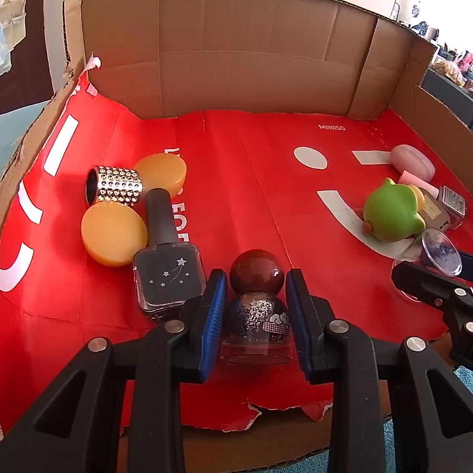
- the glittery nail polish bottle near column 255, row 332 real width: 2.4 centimetres
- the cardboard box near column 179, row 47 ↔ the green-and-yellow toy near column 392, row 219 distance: 21.6 centimetres
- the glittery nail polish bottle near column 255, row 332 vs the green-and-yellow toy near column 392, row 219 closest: the glittery nail polish bottle
